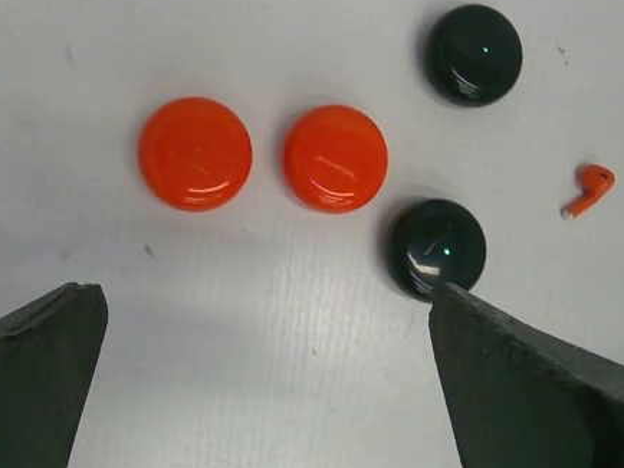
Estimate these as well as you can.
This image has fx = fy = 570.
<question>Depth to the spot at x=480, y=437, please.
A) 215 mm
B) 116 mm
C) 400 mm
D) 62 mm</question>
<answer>B) 116 mm</answer>
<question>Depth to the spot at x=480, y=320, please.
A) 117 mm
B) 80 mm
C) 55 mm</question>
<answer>A) 117 mm</answer>
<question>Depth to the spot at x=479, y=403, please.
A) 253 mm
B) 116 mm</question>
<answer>B) 116 mm</answer>
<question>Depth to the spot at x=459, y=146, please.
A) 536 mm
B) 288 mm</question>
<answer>B) 288 mm</answer>
